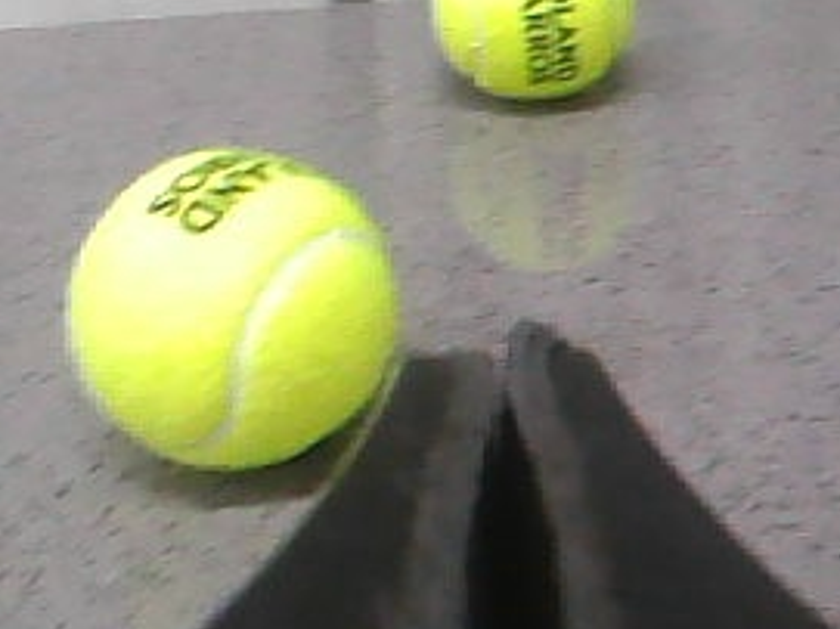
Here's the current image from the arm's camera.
Could you tell me the width of the tennis ball seen at [234, 289]? (in centimetres) Tell me briefly.
Around 6.7 cm across.
Camera distance of the tennis ball seen at [234, 289]? (in centimetres) Tell me briefly.
29.7 cm or so.
